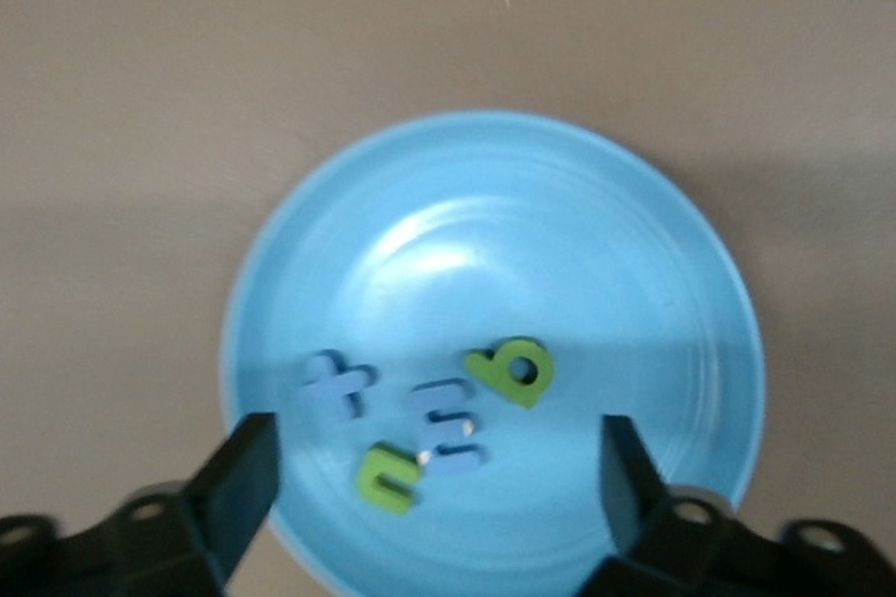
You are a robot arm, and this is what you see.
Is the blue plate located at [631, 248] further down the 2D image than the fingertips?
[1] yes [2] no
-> 2
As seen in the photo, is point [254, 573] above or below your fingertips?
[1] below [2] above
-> 1
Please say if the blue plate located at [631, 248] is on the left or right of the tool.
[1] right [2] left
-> 1
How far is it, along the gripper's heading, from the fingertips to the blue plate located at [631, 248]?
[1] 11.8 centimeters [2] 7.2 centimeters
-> 2
